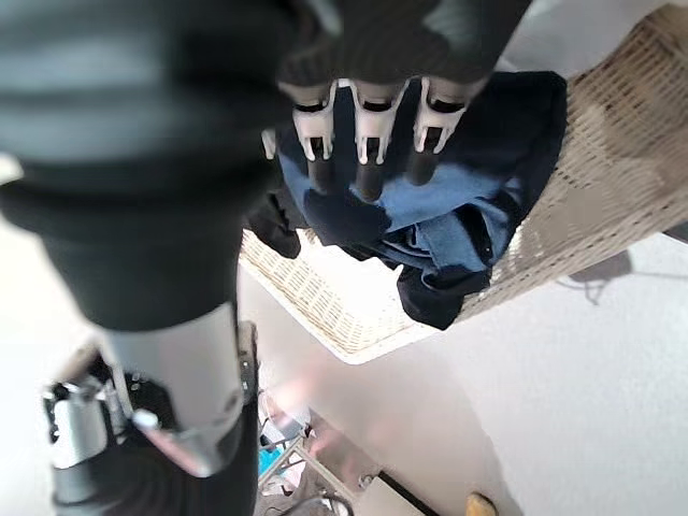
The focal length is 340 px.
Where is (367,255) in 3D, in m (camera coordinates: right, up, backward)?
(0.034, 0.017, -0.294)

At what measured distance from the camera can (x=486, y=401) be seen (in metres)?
0.786

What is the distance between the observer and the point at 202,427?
105 mm

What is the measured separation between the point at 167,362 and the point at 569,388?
2.642 feet

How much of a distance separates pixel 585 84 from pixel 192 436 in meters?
0.347

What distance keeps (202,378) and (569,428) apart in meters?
0.865

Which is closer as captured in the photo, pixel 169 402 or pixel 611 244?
pixel 169 402

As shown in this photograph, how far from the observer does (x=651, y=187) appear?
0.237 metres

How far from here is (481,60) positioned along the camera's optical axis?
0.074 metres

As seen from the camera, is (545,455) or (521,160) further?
(545,455)

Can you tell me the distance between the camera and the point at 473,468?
0.905 meters

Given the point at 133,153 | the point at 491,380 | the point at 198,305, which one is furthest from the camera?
the point at 491,380

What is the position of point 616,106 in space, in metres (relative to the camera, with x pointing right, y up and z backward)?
(0.219, 0.127, -0.256)

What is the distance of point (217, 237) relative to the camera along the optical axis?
68 millimetres

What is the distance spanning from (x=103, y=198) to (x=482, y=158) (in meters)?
0.198

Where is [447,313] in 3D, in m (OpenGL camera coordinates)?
(0.104, -0.034, -0.293)

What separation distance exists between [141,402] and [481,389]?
0.831 metres

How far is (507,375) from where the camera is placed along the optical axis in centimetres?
72.5

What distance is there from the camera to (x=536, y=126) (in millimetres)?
193

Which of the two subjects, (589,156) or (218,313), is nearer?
(218,313)

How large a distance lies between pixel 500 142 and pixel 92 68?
0.666 feet

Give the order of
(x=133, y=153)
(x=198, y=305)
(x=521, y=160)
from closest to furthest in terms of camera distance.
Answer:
(x=133, y=153), (x=198, y=305), (x=521, y=160)

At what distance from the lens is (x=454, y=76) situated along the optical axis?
0.261 feet
